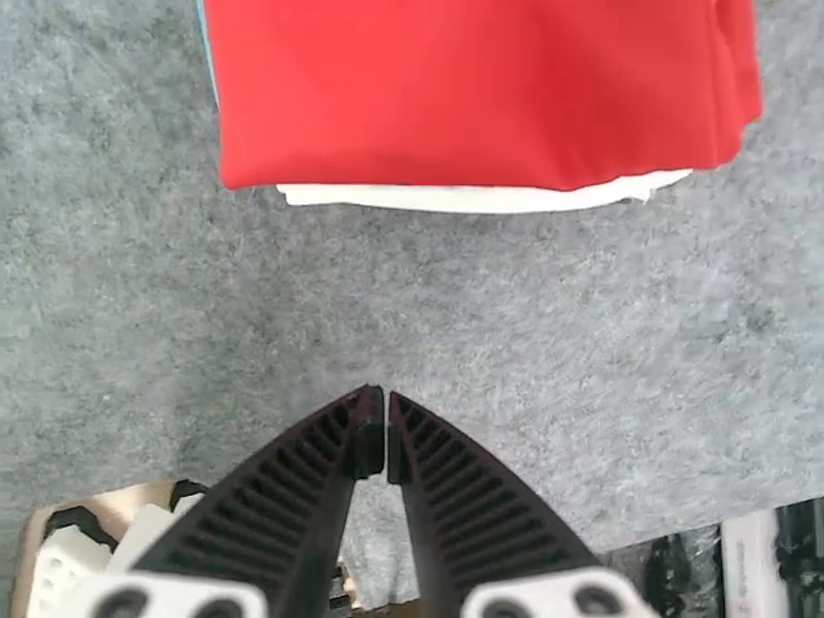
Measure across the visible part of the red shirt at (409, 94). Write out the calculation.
Physical span ≈ 13.6 cm
Edge pixels: (218, 94), (760, 94)
Span in the image = 760 - 218 = 542 px
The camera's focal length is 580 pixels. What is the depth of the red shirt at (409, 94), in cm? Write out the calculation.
Depth = focal length × physical span / span in the image = 580 × 13.6 / 542 = 14.6 cm
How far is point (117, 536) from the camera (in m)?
0.27
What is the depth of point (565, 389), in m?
0.26
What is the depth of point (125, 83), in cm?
20.9
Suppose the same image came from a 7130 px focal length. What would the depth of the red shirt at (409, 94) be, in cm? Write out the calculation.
Depth = focal length × physical span / span in the image = 7130 × 13.6 / 542 = 178.9 cm
